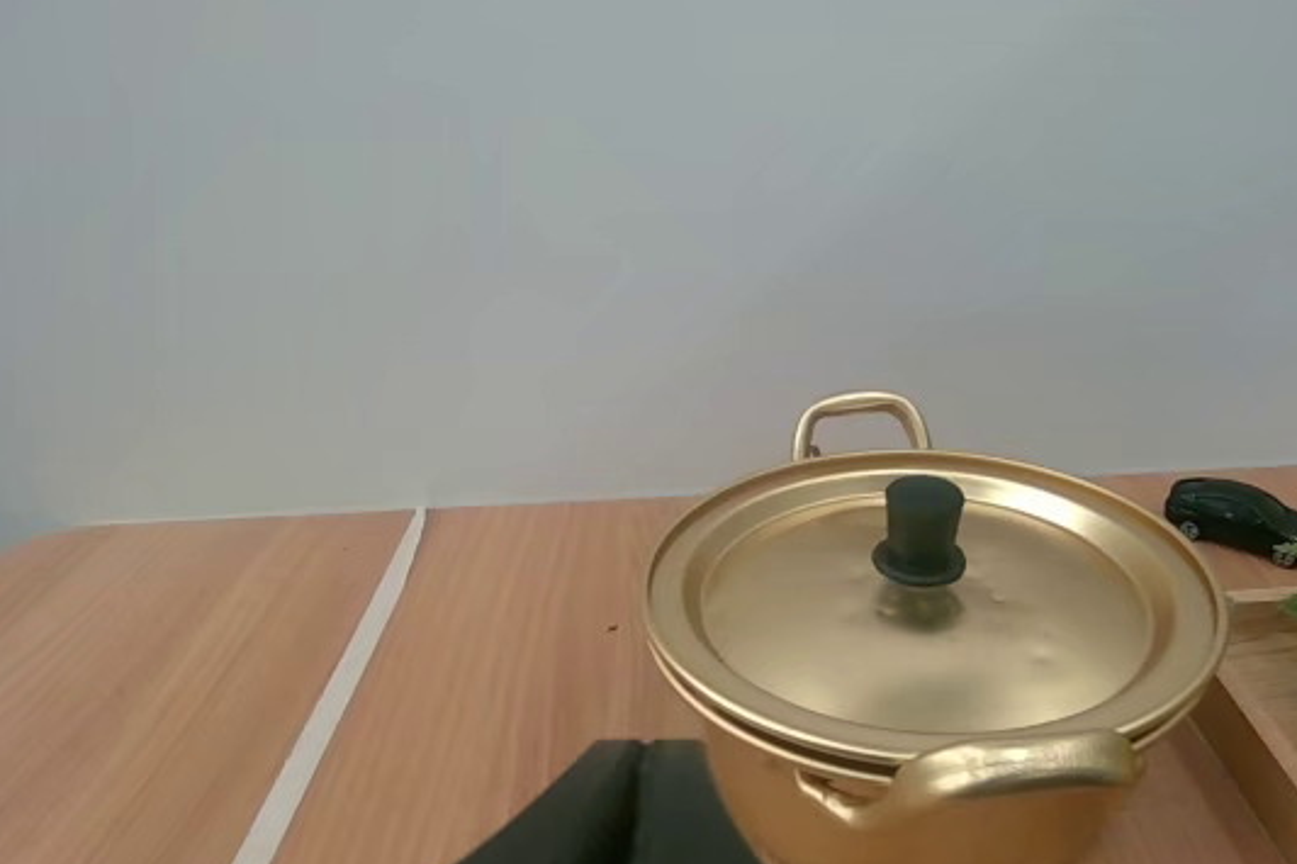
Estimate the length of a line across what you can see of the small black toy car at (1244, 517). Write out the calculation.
Real size ~ 2.9 cm
Edge pixels: (1236, 547), (1254, 486)
Size in the image = sqrt((1254 - 1236)**2 + (547 - 486)**2) = 64 px
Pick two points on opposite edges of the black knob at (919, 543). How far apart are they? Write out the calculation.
Real size ~ 3.2 cm
Edge pixels: (919, 475), (919, 585)
Size in the image = 585 - 475 = 110 px
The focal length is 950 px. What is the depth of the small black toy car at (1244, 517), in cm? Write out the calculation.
Depth = focal length * real size / size in the image = 950 * 2.9 / 64 = 43.0 cm
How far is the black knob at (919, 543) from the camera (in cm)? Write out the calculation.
Depth = focal length * real size / size in the image = 950 * 3.2 / 110 = 27.6 cm
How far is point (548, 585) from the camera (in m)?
0.430
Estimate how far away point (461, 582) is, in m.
0.433
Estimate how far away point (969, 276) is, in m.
0.449
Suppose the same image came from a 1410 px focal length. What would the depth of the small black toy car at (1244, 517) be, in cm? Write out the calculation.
Depth = focal length * real size / size in the image = 1410 * 2.9 / 64 = 63.9 cm
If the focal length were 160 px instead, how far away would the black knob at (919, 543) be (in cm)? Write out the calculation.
Depth = focal length * real size / size in the image = 160 * 3.2 / 110 = 4.7 cm
